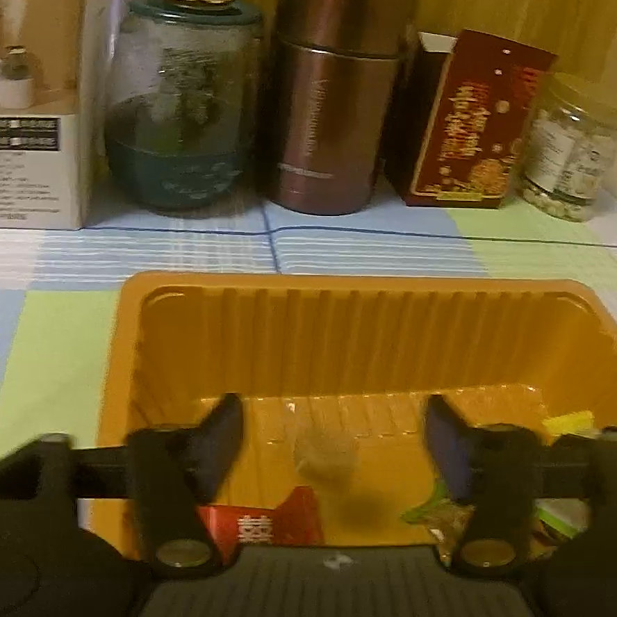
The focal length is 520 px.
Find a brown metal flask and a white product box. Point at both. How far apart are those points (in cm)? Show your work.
Brown metal flask: at (333, 89), depth ≈ 37.7 cm
White product box: at (3, 96), depth ≈ 27.3 cm
Offset in the image plane ≈ 21.6 cm
Depth offset = 37.7 − 27.3 = 10.4 cm
Straight-line distance = √(offset in the image plane² + depth offset²) = √(21.6² + 10.4²) = 24.0 cm
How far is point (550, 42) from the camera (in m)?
0.498
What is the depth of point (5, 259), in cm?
30.8
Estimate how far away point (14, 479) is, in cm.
7.5
